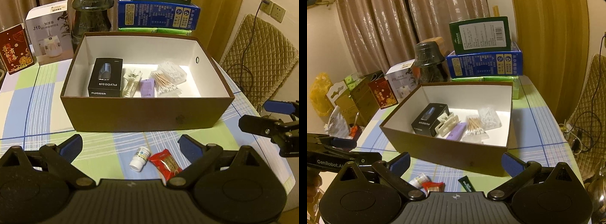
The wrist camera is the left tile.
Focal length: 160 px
Question: Not the pixel distance, the real one: how far is the counter @ (27, 115) from the small white bottle @ (140, 158) (m)?
Answer: The distance is about 0.311 m.

Question: Could you estimate how far the black FLYCO carton @ (106, 77) is from the camera (m)?
Answer: It's 0.398 m away.

Question: Looking at this photo, what's the depth of the lilac tube @ (147, 88) (m)?
Answer: 0.417 m.

